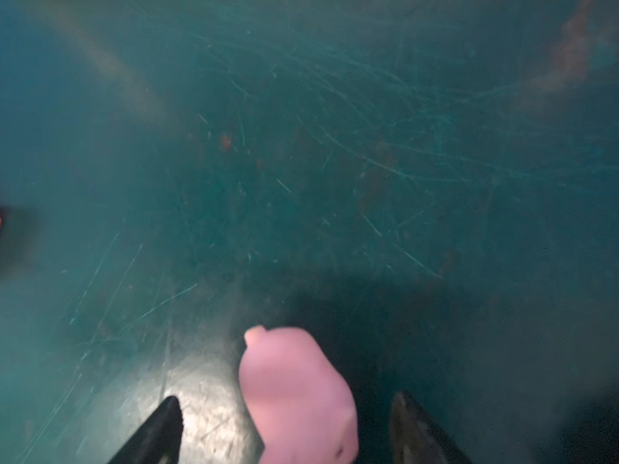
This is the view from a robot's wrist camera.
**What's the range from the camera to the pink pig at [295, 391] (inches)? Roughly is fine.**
4 in

